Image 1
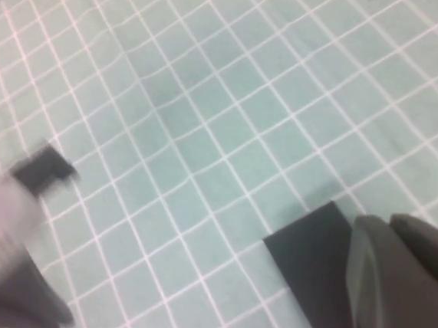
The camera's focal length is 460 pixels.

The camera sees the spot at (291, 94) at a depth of 47.6 centimetres.
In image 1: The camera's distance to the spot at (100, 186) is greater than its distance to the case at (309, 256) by 9.2 centimetres.
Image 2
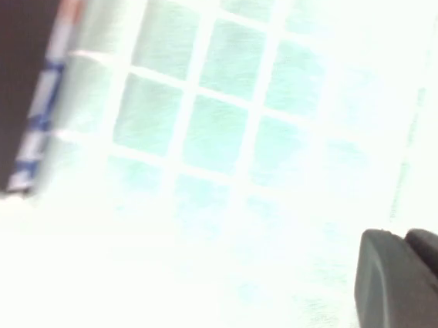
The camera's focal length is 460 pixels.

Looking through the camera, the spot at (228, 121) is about 27.6 centimetres away.
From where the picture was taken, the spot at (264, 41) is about 27.9 centimetres away.
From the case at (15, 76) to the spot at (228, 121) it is 11.6 centimetres.
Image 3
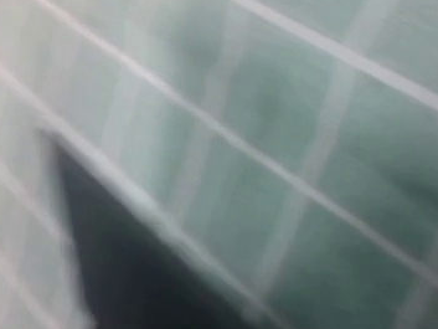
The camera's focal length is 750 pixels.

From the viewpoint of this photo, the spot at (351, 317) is 21.1 centimetres away.
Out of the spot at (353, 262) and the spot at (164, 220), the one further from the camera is the spot at (164, 220).
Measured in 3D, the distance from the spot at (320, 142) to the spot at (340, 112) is 1.1 centimetres.
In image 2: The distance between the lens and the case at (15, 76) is 22.2 centimetres.
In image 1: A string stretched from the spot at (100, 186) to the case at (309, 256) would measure 22.9 centimetres.
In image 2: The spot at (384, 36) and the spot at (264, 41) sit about 7.5 centimetres from each other.
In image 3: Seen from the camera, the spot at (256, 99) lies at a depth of 24.2 centimetres.
